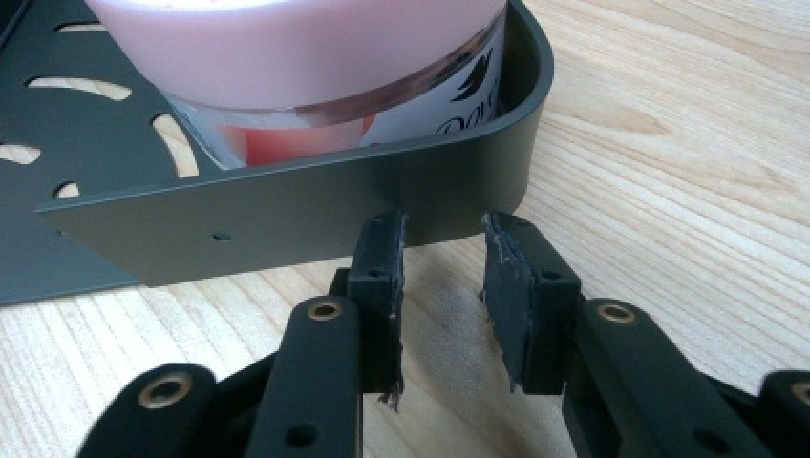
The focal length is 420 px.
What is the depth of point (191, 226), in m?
0.100
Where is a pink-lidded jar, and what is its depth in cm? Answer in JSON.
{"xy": [293, 79], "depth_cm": 7.2}
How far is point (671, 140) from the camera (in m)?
0.131
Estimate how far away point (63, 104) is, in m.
0.174
